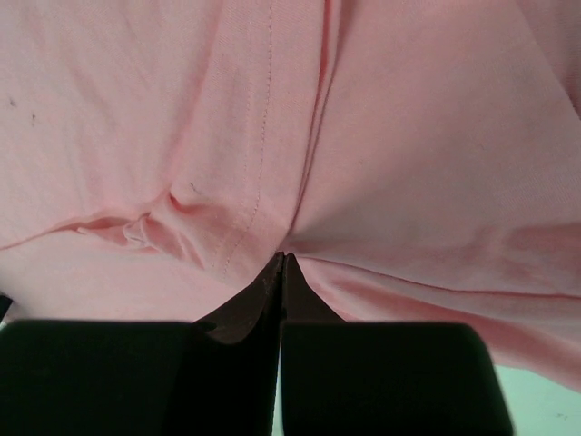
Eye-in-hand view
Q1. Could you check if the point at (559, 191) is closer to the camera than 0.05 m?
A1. no

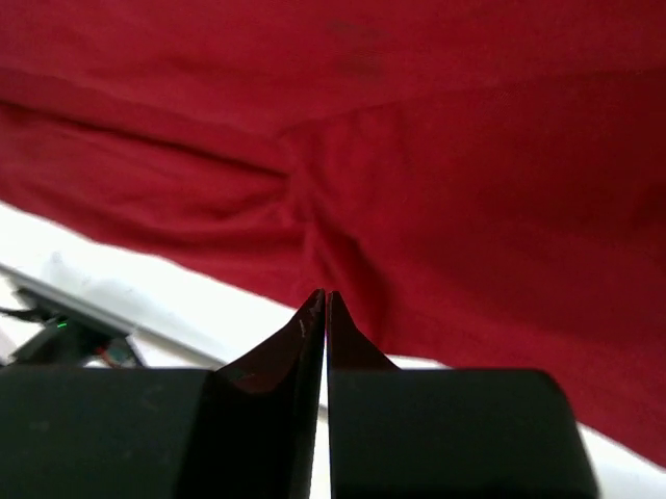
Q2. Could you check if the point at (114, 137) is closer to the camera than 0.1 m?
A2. no

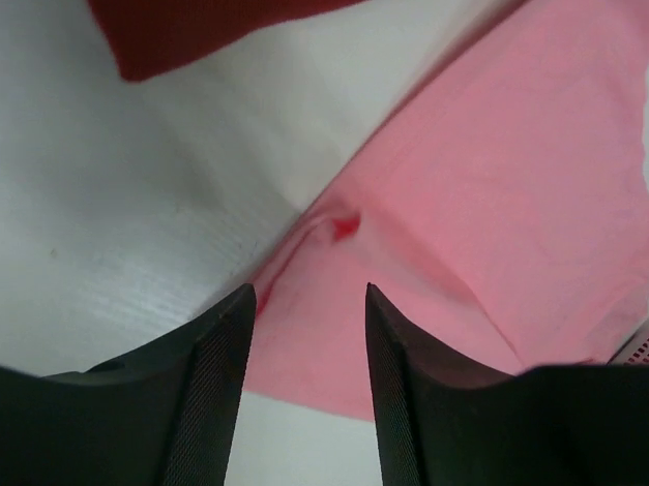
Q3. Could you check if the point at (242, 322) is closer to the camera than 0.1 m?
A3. no

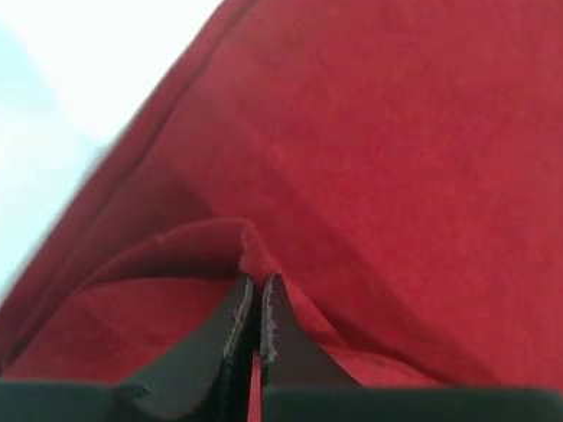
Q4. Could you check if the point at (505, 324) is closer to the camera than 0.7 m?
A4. yes

